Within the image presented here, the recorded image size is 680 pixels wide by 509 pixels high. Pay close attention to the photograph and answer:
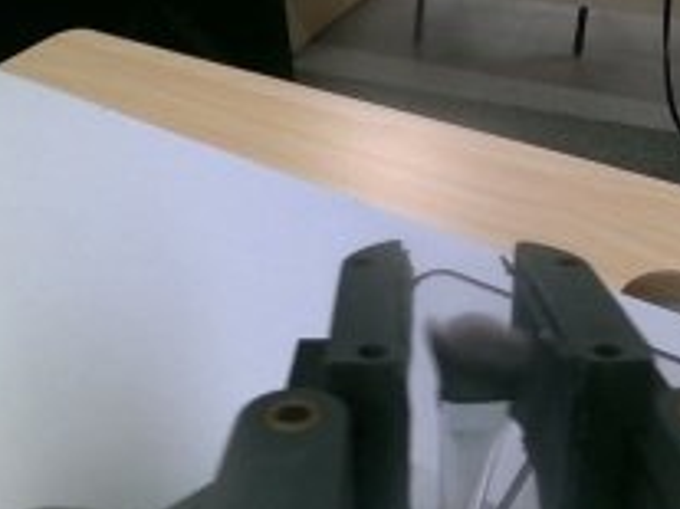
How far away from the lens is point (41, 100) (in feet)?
1.596

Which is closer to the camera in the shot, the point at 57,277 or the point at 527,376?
the point at 527,376

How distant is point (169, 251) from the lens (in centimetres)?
35.0

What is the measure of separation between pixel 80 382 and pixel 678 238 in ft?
0.899

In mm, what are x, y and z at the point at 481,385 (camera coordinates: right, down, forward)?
(20, 18, 98)

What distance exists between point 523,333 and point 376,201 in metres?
0.291

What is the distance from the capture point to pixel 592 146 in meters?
1.481

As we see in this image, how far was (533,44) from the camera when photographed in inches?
71.46

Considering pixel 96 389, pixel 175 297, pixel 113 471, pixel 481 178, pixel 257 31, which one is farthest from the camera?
pixel 257 31

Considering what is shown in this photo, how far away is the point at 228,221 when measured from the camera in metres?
0.359

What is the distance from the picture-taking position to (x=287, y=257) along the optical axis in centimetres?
33.1

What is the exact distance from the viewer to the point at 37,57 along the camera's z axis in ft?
1.949

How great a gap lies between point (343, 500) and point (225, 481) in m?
0.011

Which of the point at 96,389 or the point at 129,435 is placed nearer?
the point at 129,435

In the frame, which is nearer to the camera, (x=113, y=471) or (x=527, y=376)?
(x=527, y=376)

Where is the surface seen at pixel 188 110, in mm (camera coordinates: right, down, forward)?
(-101, -98, 494)

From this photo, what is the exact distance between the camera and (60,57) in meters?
0.587

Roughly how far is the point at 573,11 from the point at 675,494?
6.699ft

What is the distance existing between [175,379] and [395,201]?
0.507 ft

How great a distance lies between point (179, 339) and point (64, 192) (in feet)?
0.477

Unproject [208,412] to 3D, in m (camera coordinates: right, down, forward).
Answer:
(-0.049, 0.060, 0.275)

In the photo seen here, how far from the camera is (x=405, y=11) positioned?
6.755 feet

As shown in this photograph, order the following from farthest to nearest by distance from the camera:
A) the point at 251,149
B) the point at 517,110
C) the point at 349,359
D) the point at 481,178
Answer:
the point at 517,110, the point at 251,149, the point at 481,178, the point at 349,359
